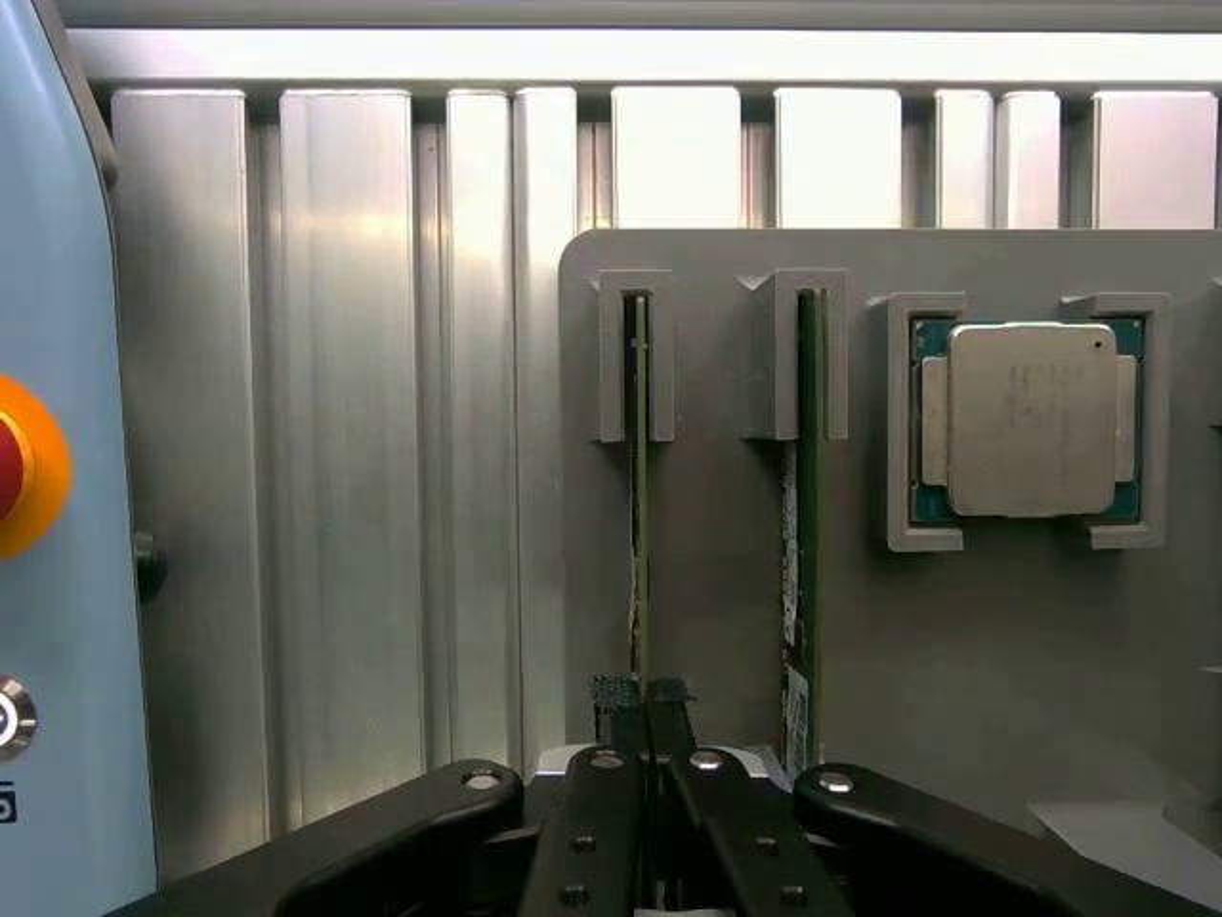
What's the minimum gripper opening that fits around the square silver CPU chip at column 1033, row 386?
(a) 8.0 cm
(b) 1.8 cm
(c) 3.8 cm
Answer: (c)
